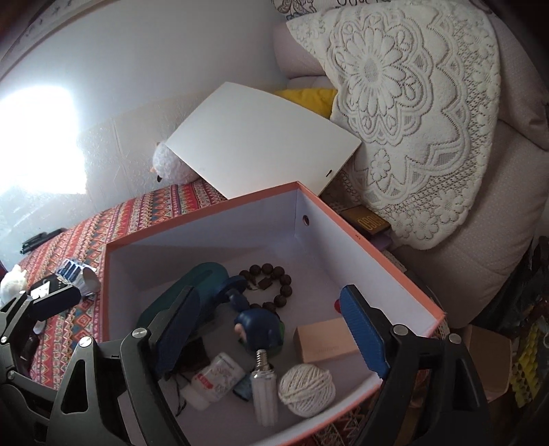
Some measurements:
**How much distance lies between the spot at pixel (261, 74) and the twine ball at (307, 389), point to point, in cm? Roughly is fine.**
Around 89 cm.

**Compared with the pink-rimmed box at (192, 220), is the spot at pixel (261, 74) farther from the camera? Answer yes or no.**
Yes.

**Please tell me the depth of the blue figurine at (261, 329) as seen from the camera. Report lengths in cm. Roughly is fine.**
Around 23 cm.

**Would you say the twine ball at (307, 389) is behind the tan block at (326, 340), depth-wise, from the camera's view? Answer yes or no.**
No.

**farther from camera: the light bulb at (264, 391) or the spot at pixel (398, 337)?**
The light bulb at (264, 391).

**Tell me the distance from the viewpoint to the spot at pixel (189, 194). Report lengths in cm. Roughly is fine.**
Around 61 cm.

